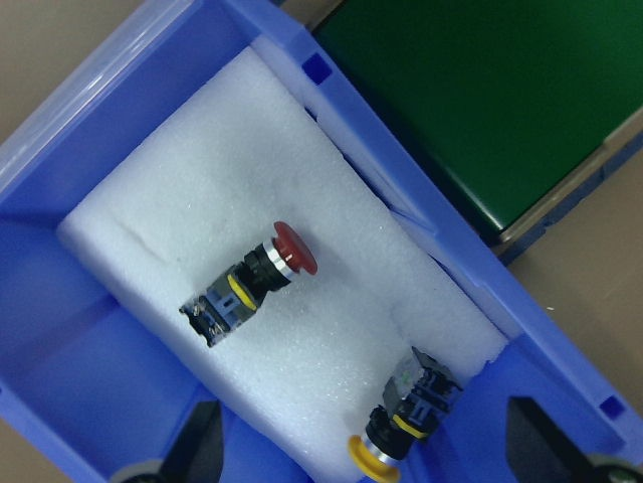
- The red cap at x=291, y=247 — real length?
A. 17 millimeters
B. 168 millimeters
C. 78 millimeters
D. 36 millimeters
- D
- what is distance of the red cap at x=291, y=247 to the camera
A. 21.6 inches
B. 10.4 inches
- B
